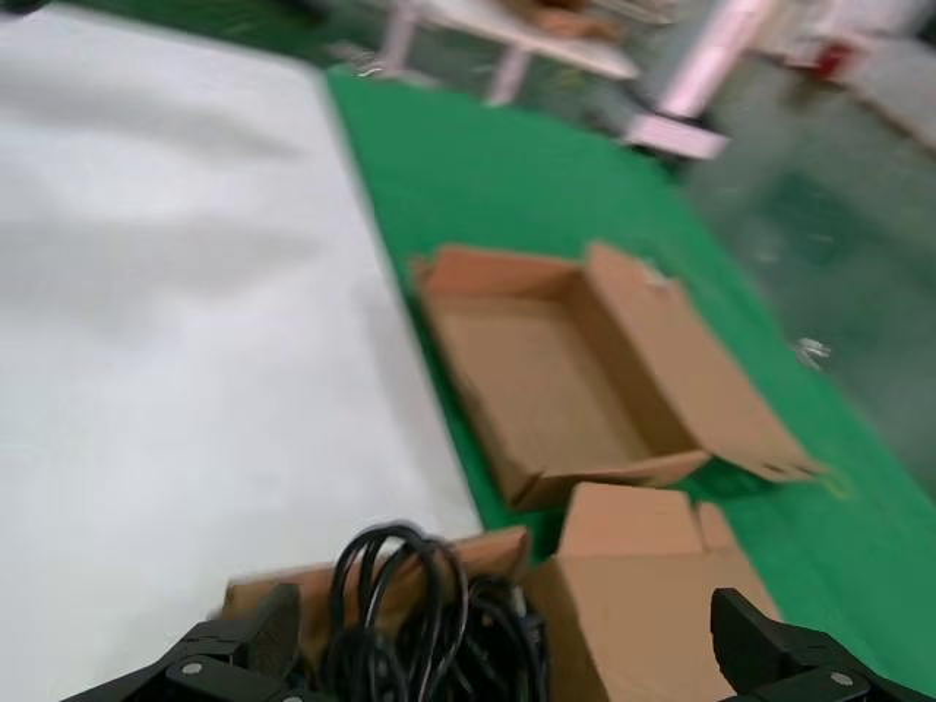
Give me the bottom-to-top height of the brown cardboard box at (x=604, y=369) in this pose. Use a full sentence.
The brown cardboard box at (x=604, y=369) rises 0.057 meters from the table.
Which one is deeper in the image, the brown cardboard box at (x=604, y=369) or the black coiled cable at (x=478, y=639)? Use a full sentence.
Given the black coiled cable at (x=478, y=639) and the brown cardboard box at (x=604, y=369), the farther one from the lens is the brown cardboard box.
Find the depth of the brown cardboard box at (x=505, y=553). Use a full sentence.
The brown cardboard box at (x=505, y=553) has a depth from the camera of 0.360 meters.
